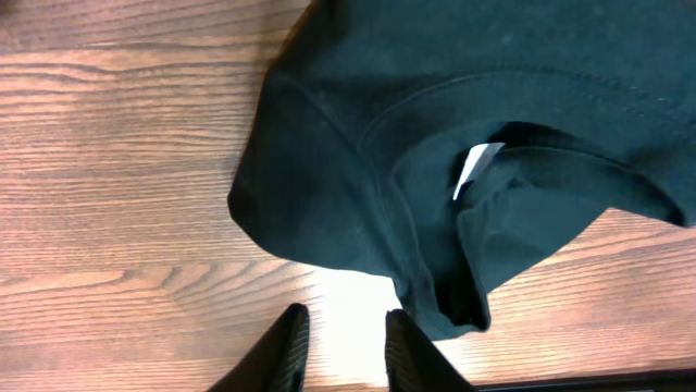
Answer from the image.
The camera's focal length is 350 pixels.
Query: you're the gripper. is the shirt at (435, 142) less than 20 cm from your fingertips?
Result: Yes
